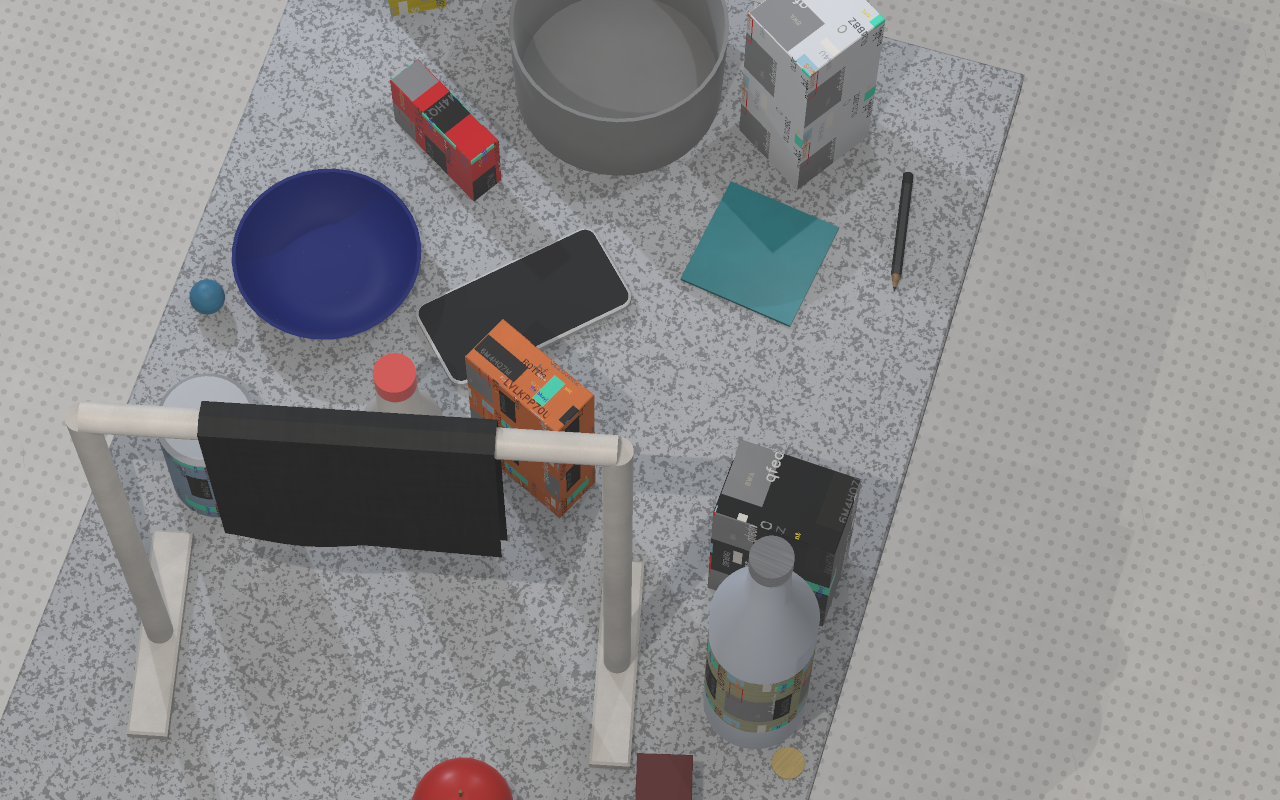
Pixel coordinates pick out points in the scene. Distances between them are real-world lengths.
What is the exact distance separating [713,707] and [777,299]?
1.154 feet

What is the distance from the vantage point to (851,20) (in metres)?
2.53

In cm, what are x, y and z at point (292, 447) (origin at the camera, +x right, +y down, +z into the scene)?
(-21.8, 3.0, 214.0)

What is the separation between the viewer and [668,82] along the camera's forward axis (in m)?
2.72

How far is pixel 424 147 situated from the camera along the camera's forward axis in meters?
2.69

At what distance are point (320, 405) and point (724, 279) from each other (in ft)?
1.07

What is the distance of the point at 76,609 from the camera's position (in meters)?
2.54

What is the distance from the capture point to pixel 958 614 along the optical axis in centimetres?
352.5

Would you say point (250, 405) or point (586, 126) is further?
point (586, 126)

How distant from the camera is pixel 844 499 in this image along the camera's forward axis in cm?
241.4

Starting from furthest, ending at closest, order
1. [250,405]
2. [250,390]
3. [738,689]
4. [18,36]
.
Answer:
[18,36], [250,390], [738,689], [250,405]

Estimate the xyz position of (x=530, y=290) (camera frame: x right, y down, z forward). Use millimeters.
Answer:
(-85, -85, 2639)

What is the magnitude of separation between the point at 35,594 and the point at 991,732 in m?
0.99

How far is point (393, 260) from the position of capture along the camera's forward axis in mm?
2647

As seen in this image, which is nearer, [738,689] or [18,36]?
[738,689]

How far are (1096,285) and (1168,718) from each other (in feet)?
1.60

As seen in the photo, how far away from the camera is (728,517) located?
2408mm
